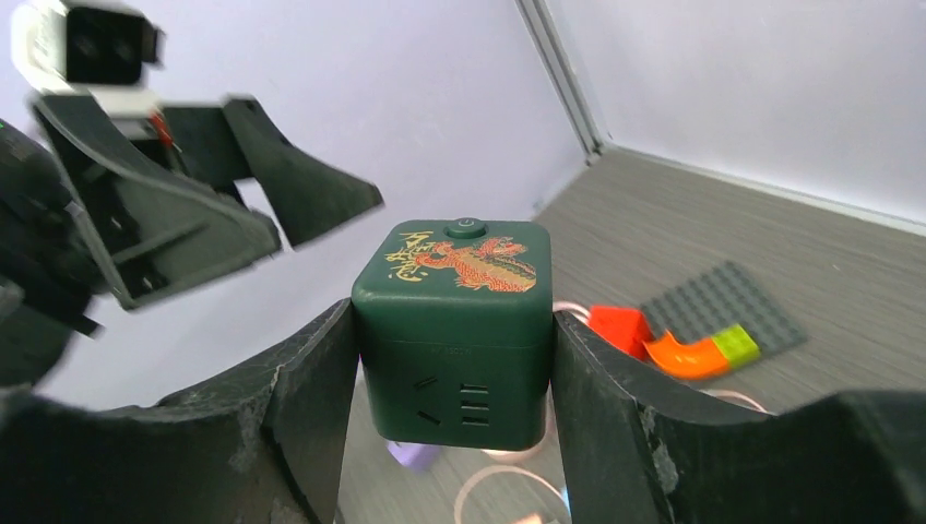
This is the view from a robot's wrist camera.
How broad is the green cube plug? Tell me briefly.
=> 0.052 m wide.
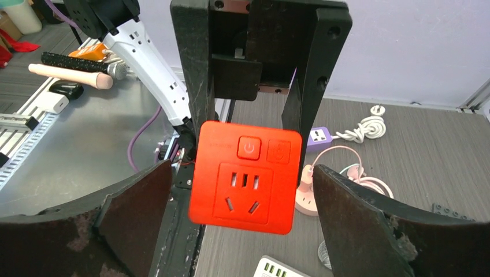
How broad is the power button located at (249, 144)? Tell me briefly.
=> 0.012 m wide.
